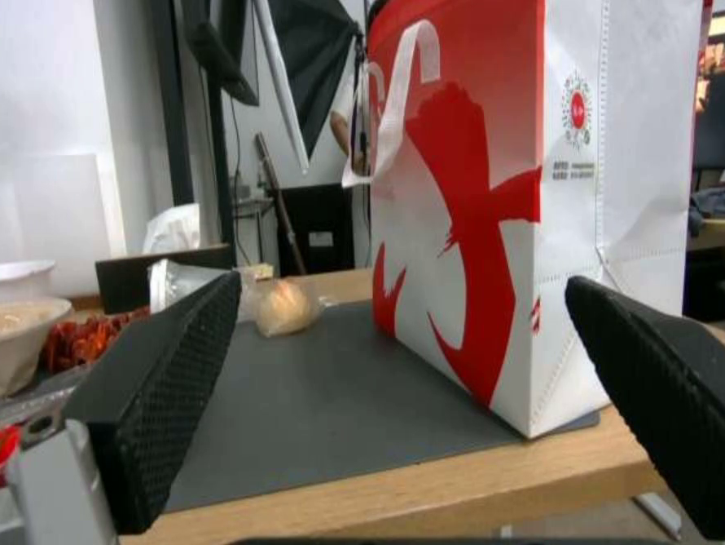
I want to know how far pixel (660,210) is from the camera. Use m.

Somewhere near 0.31 m.

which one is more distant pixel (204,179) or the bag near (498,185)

Pixel (204,179) lies farther out.

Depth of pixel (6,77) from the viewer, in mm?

741 mm or so.

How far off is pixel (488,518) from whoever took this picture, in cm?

Approximately 24 cm.

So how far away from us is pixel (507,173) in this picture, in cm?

Around 28 cm.

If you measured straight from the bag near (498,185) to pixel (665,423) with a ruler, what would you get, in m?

About 0.21 m, straight-line.

